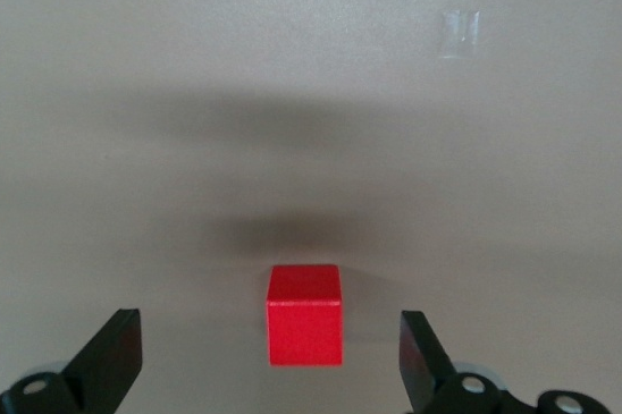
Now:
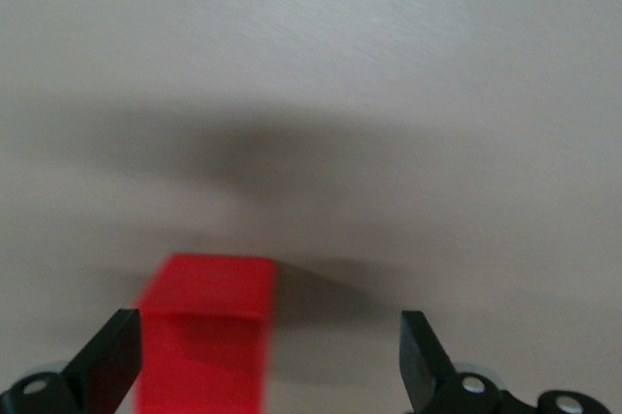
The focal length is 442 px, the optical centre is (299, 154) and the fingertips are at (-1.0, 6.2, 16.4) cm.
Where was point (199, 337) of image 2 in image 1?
[300, 317]
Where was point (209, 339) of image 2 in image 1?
[306, 318]
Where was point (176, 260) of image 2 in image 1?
[276, 269]
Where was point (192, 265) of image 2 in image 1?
[287, 272]
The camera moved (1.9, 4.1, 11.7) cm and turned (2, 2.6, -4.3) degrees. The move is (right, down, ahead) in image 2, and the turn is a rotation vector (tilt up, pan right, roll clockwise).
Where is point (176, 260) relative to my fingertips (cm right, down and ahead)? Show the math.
Match in image 1: (276, 269)
Lens distortion: small
Without the rotation = (276, 269) rotated by (-2, -2.6, 4.3) degrees = (246, 283)
Disparity in x = 246 - 176 = 70 px
Pixels from centre = 246 - 299 = -53 px
Depth = (focal length * move right - pixels from centre * move ahead) / disparity = (442 * 1.9 - (-53) * 11.7) / 70 = (839.8 - (-620.1)) / 70 = 1459.9 / 70 = 20.9 cm
Right of the camera = (x - centre x) * depth / focal length = (176 - 299) * 20.9 / 442 = -5.8 cm
Down from the camera = (y - centre y) * depth / focal length = (260 - 154) * 20.9 / 442 = 5.0 cm
Offset = (right, down, depth) - fingertips = (-5.8, 5.0, 20.9) - (-1.0, 6.2, 16.4) = (-4.8, -1.2, 4.5) cm
Between the fingers? no
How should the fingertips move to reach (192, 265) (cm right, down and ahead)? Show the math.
Match in image 1: (287, 272)
Lens distortion: small
Without the rotation = (287, 272) rotated by (-2, -2.6, 4.3) degrees = (257, 287)
Disparity in x = 257 - 192 = 65 px
Pixels from centre = 257 - 299 = -42 px
Depth = (focal length * move right - pixels from centre * move ahead) / disparity = (442 * 1.9 - (-42) * 11.7) / 65 = (839.8 - (-491.4)) / 65 = 1331.2 / 65 = 20.5 cm
Right of the camera = (x - centre x) * depth / focal length = (192 - 299) * 20.5 / 442 = -5.0 cm
Down from the camera = (y - centre y) * depth / focal length = (265 - 154) * 20.5 / 442 = 5.1 cm
Offset = (right, down, depth) - fingertips = (-5.0, 5.1, 20.5) - (-1.0, 6.2, 16.4) = (-4.0, -1.1, 4.1) cm
Between the fingers? no
